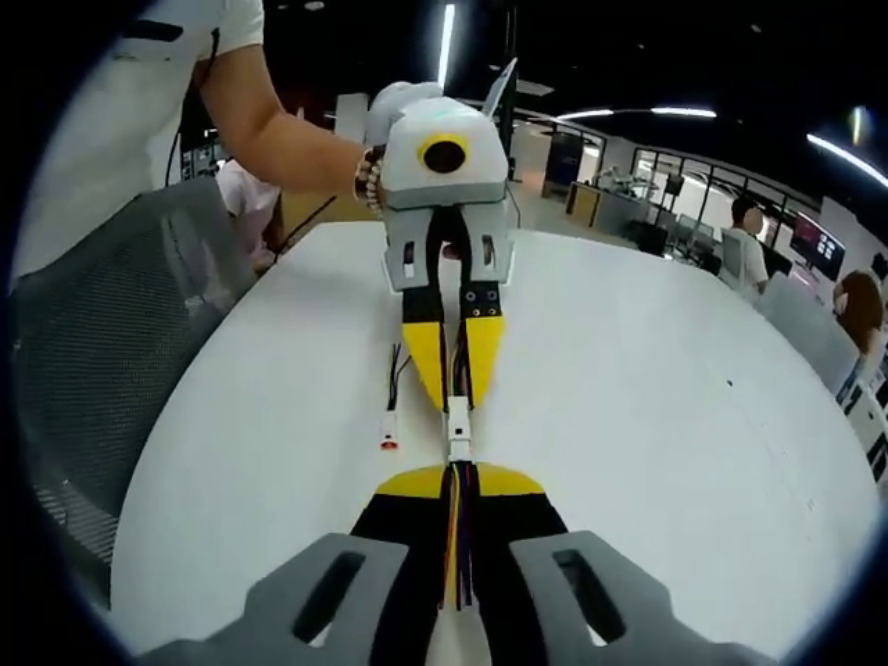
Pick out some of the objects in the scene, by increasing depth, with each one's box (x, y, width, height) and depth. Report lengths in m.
1. beaded bracelet: [354, 146, 30, 72], 0.218 m
2. computer monitor: [665, 173, 19, 23], 3.025 m
3. gray office chair: [667, 215, 30, 40], 3.692 m
4. gray office chair: [651, 207, 26, 27], 3.704 m

